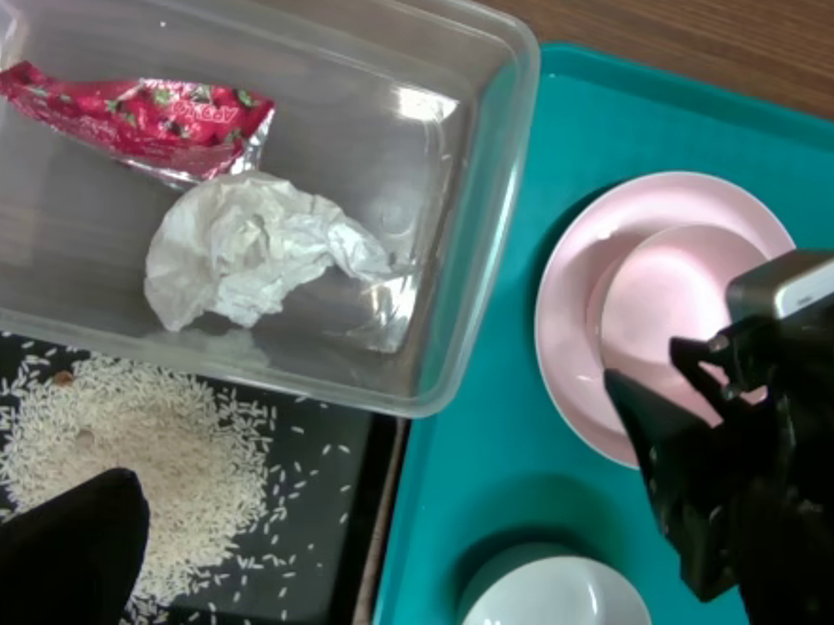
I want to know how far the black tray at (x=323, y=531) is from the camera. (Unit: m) 0.367
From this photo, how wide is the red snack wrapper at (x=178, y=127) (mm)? 42
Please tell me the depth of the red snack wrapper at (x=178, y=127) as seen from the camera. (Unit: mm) 326
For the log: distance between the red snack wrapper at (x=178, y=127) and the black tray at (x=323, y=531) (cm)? 24.6
